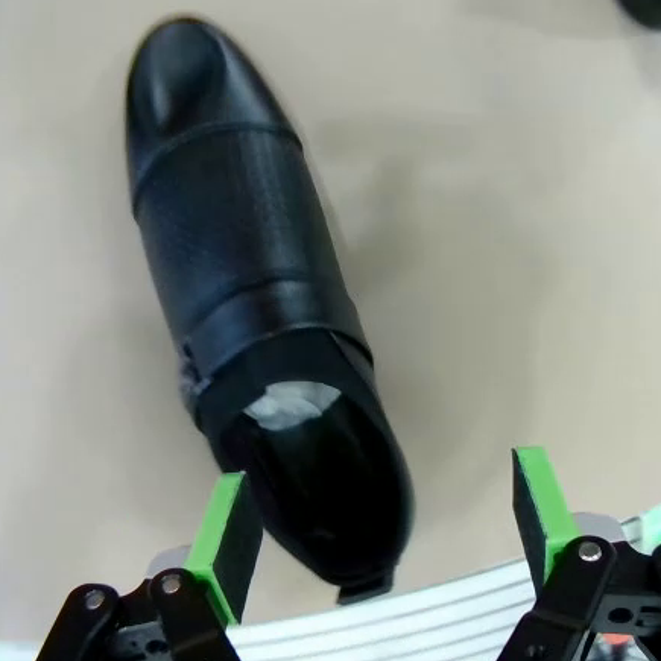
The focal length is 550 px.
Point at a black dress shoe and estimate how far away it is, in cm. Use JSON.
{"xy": [278, 388], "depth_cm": 19.0}
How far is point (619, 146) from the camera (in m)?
0.275
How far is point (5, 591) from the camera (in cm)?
30.8
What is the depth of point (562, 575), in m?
0.088
